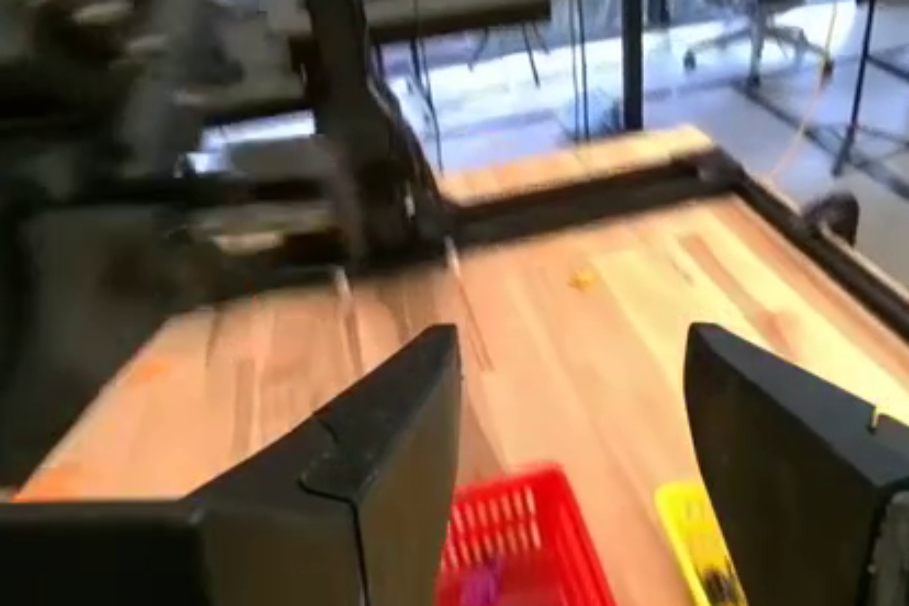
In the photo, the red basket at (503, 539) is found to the left of the gripper.
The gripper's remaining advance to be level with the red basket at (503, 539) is 22.6 cm.
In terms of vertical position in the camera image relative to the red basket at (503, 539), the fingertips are further up.
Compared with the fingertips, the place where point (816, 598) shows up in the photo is lower.
